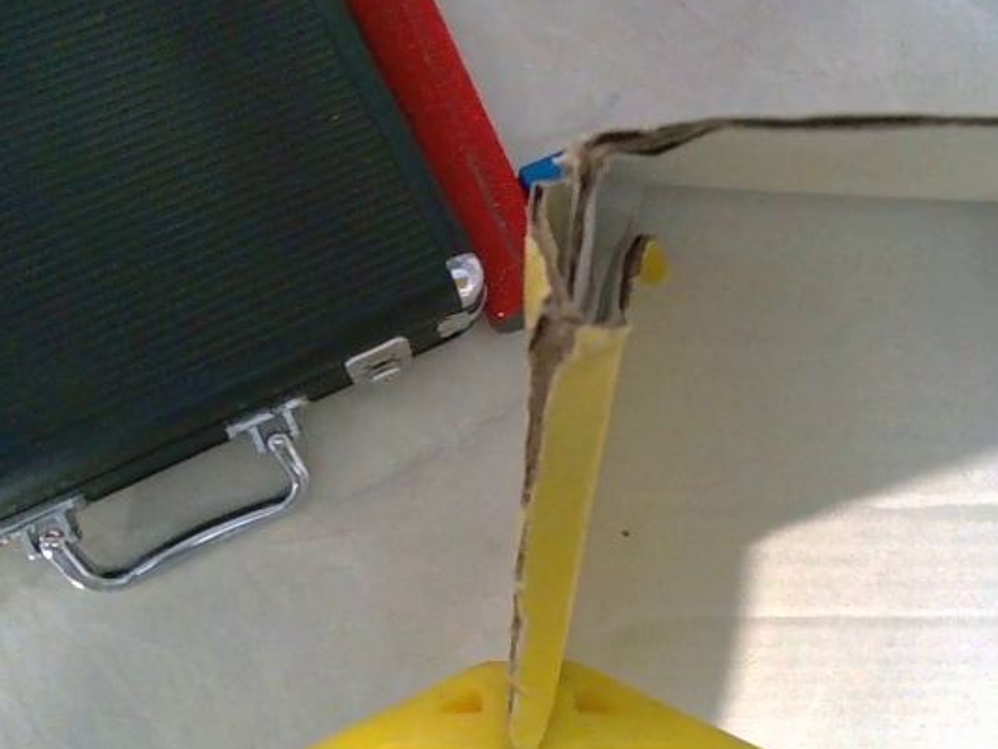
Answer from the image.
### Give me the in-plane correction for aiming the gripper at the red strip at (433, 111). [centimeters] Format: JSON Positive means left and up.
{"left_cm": 4.0, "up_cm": 5.7}

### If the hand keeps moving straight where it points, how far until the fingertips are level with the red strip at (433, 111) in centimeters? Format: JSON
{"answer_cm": 28.5}

